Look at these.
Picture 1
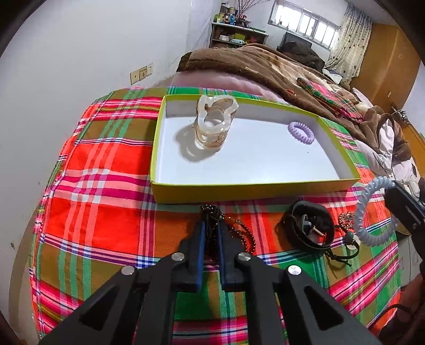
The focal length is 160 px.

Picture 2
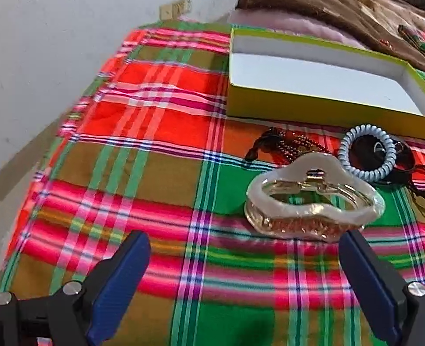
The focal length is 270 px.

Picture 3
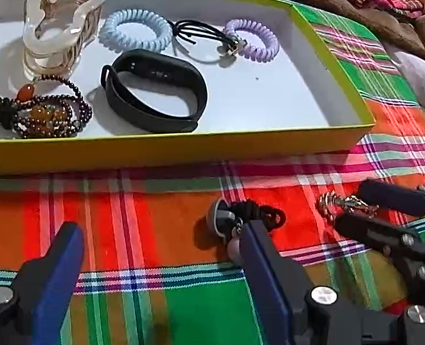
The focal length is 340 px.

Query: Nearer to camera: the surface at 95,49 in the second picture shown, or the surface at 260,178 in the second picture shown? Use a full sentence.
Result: For the surface at 95,49 in the second picture shown versus the surface at 260,178 in the second picture shown, closer to the camera is the surface at 260,178 in the second picture shown.
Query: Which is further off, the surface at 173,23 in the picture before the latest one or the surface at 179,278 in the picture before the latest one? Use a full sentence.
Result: Of the pair the surface at 173,23 in the picture before the latest one and the surface at 179,278 in the picture before the latest one, the one farther out is the surface at 173,23 in the picture before the latest one.
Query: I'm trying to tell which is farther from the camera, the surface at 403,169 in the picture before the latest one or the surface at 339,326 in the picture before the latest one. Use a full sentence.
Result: Looking at the surface at 403,169 in the picture before the latest one and the surface at 339,326 in the picture before the latest one, the one further back is the surface at 403,169 in the picture before the latest one.
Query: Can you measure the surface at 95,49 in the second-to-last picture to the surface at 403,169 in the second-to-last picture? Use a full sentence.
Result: The surface at 95,49 in the second-to-last picture and the surface at 403,169 in the second-to-last picture sit about 40.2 in from each other.
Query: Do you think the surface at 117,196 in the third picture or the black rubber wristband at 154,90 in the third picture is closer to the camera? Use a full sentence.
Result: Weighing the surface at 117,196 in the third picture against the black rubber wristband at 154,90 in the third picture for camera distance, the nearer is the surface at 117,196 in the third picture.
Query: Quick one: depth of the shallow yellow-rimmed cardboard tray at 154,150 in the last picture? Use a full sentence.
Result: The shallow yellow-rimmed cardboard tray at 154,150 in the last picture sits 6.7 in from the camera.
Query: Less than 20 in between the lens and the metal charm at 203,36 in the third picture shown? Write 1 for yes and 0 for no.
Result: 1
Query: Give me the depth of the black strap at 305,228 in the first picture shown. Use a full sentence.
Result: Relative to the camera, the black strap at 305,228 in the first picture shown sits at a depth of 5.4 in.
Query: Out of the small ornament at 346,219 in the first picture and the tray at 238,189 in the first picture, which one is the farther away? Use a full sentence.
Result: Of the small ornament at 346,219 in the first picture and the tray at 238,189 in the first picture, the more remote from the camera is the small ornament.
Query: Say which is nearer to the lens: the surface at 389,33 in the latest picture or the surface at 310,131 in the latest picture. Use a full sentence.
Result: In the comparison between the surface at 389,33 in the latest picture and the surface at 310,131 in the latest picture, the closer to the camera is the surface at 310,131 in the latest picture.
